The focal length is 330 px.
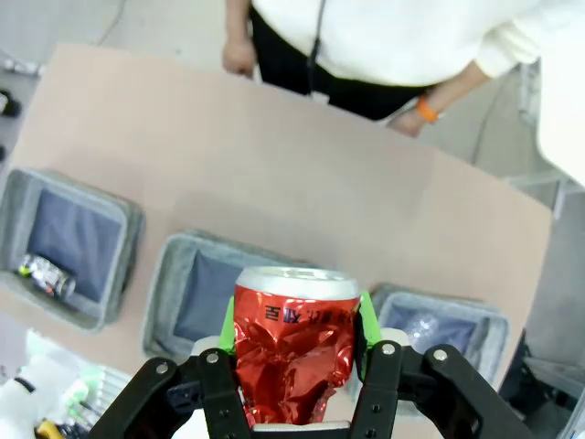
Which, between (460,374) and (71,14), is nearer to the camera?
(460,374)

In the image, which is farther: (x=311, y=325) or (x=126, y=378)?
(x=126, y=378)

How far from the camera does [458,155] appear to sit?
151.2 centimetres

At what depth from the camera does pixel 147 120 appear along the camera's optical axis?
1.825ft

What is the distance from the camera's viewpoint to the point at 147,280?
555mm

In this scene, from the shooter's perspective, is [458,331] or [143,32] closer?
[458,331]

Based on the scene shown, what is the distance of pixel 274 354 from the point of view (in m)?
0.106

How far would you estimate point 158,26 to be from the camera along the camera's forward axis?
55.04 inches

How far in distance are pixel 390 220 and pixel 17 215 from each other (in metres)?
0.727

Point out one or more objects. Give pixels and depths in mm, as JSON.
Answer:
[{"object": "crushed red can", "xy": [294, 344], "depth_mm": 107}]

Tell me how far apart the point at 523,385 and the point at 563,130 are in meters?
1.271

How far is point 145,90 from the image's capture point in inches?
21.88

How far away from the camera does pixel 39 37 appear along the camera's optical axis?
132.1 cm

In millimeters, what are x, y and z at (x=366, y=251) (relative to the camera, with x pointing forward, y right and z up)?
(588, 136, -44)

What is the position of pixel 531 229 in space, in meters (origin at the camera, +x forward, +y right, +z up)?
(0.623, 0.549, -0.006)

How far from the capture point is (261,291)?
11.3 centimetres

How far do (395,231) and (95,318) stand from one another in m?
0.573

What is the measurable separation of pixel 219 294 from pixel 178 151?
0.261 m
